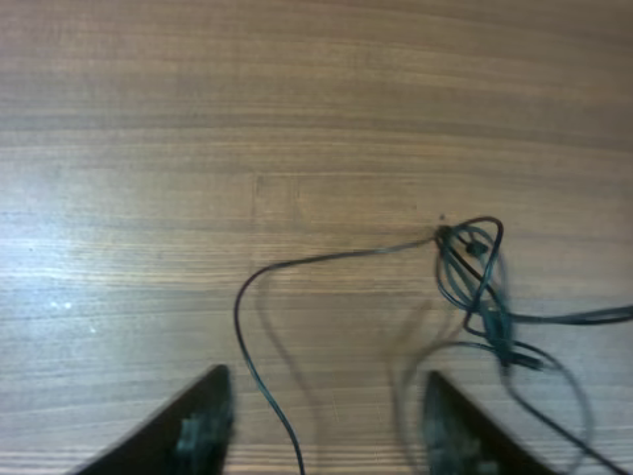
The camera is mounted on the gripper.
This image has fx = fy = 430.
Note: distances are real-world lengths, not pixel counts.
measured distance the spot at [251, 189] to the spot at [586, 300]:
0.329 m
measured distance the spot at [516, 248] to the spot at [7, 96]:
0.473 m
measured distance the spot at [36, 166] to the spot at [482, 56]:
0.433 m
